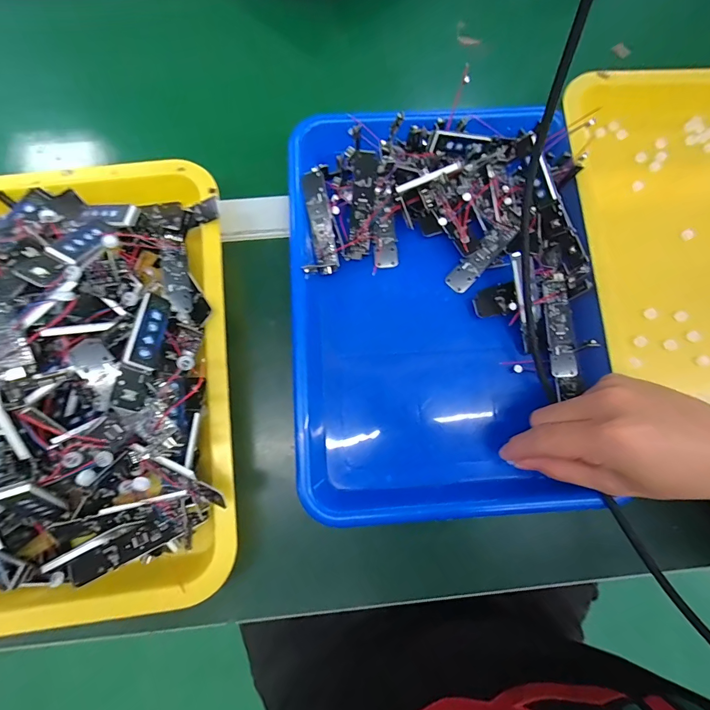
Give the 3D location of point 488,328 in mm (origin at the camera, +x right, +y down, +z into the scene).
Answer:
(109, -22, 296)

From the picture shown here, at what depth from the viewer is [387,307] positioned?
312 millimetres

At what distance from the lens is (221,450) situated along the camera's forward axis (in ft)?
0.852

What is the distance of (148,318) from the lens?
238mm

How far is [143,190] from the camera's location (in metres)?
0.308

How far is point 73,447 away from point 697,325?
0.860 metres

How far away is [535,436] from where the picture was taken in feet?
0.769

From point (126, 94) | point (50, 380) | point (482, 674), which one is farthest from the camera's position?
point (126, 94)

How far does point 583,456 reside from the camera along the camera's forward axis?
21.5 centimetres

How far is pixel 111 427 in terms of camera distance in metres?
0.234

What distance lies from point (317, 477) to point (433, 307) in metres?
0.165

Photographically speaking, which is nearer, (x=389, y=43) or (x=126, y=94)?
(x=389, y=43)

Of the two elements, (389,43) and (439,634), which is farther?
(389,43)

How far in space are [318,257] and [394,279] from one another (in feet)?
0.218

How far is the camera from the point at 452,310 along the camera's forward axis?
0.304 m

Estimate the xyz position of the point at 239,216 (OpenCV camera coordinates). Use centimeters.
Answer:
(-10.0, -12.2, 32.3)

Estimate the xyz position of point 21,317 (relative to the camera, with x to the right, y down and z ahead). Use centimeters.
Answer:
(-19.9, -2.3, 22.5)

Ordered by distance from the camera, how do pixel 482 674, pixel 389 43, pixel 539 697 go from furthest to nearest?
pixel 389 43
pixel 482 674
pixel 539 697

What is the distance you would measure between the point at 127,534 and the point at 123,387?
10.2 cm

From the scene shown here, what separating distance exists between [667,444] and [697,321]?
1.920 feet

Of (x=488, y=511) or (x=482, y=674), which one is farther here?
(x=482, y=674)

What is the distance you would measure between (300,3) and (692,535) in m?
0.639

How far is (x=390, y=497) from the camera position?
0.270m
